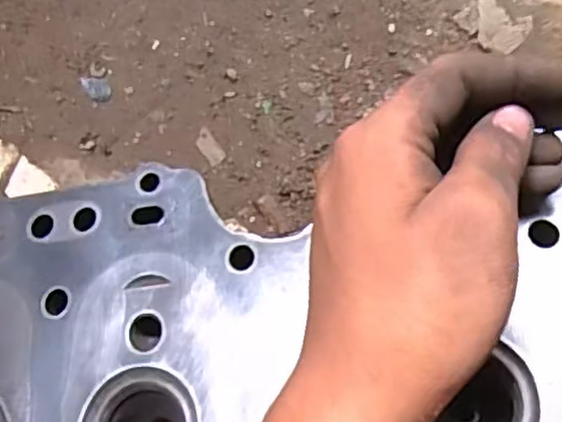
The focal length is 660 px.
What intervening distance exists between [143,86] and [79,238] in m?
0.146

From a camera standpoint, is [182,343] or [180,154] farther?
[180,154]

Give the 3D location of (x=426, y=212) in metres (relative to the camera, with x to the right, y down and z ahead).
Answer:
(0.042, 0.000, 0.191)

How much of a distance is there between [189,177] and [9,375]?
116mm

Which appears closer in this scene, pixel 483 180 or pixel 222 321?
pixel 483 180

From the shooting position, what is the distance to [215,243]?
0.957 ft

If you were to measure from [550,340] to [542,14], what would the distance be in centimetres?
22.0

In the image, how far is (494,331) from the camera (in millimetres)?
187

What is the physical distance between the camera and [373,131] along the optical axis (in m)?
0.211

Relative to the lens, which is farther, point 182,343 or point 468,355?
point 182,343

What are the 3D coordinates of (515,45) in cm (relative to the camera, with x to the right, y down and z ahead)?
(13.8, -9.7, 38.2)

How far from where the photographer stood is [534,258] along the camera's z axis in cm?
25.9

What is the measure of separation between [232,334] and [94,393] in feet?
0.207

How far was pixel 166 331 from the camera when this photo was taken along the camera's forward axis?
0.281 m

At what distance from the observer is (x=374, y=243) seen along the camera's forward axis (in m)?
0.191

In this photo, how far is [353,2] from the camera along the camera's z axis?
0.406m

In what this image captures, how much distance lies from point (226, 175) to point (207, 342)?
15.7 centimetres

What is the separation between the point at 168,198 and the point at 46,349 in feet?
0.277

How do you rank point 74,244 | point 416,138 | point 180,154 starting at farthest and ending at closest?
point 180,154, point 74,244, point 416,138

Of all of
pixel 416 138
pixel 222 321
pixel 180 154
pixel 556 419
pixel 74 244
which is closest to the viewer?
pixel 416 138

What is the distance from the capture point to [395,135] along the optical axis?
20.8 cm

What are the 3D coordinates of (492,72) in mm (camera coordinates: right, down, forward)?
(73, -48, 226)

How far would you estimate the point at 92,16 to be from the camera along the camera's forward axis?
425 mm
